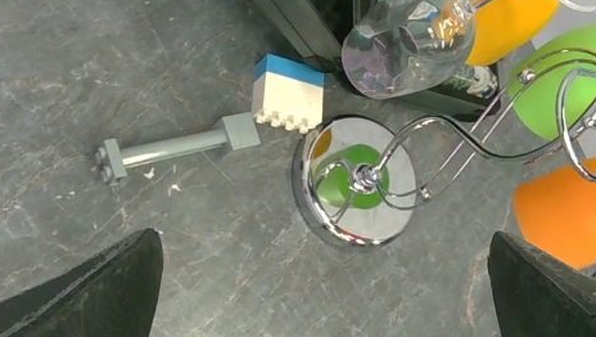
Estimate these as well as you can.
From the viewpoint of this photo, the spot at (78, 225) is 0.46 meters away.
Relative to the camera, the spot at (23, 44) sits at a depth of 0.47 meters.
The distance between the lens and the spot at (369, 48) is 0.38 meters.
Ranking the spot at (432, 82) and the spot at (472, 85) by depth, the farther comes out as the spot at (472, 85).
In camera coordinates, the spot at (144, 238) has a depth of 0.14 meters.
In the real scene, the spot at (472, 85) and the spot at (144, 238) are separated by 0.57 meters, point to point.
